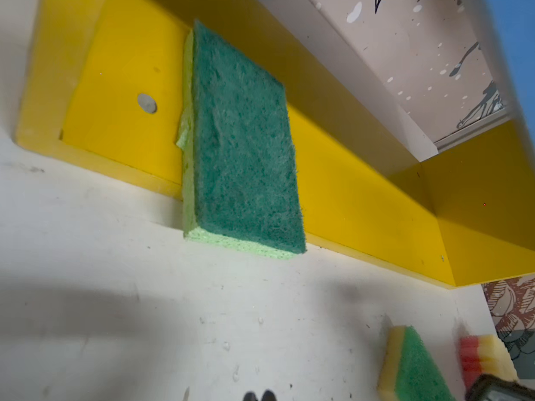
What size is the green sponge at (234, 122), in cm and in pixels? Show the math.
Actual size ≈ 11.4 cm
Edges: (228, 44), (245, 250)
Apparent size = √((245 − 228)² + (250 − 44)²) = 207 px
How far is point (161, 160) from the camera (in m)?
0.137
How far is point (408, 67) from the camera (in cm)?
54.6
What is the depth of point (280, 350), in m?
0.169
